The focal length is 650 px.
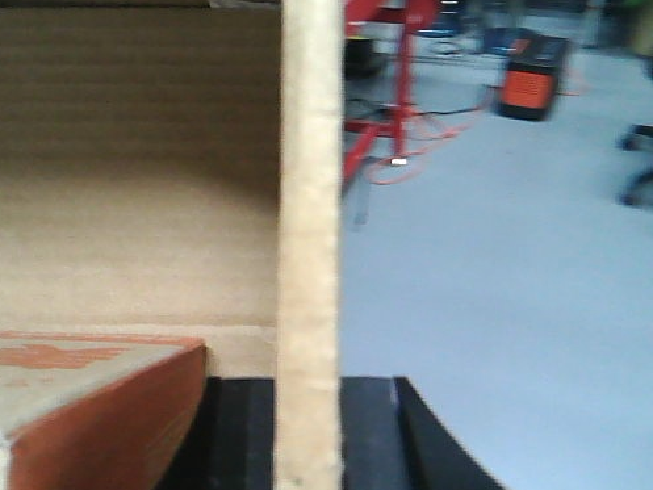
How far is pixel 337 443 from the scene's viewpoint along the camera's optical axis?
81 millimetres

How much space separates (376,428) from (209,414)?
0.077 feet

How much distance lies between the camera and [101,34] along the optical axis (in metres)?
0.265

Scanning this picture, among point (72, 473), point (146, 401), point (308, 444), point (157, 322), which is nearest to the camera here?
point (308, 444)

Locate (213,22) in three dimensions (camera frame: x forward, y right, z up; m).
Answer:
(0.263, -0.046, 0.090)

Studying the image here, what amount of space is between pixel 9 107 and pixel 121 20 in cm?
5.8

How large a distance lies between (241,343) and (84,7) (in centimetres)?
15.3

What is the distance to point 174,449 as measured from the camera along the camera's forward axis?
219 millimetres

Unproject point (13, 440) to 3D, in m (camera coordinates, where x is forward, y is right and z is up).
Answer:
(0.120, -0.059, -0.037)

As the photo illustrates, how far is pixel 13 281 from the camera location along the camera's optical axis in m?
0.262

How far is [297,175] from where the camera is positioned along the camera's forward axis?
0.284 ft

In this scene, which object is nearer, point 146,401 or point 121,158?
point 146,401

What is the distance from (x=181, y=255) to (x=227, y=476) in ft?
0.603

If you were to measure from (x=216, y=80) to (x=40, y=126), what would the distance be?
0.244 ft

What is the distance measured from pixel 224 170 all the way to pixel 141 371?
99 millimetres

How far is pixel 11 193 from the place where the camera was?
25.9 cm

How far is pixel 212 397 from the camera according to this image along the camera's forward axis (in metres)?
0.095

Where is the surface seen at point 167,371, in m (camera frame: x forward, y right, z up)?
(0.212, -0.052, -0.042)

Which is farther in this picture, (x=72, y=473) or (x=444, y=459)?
(x=72, y=473)

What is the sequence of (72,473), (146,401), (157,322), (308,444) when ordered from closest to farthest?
(308,444)
(72,473)
(146,401)
(157,322)

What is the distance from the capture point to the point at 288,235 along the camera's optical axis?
3.41 inches

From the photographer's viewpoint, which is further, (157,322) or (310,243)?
(157,322)

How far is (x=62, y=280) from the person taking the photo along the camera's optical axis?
26.3 cm
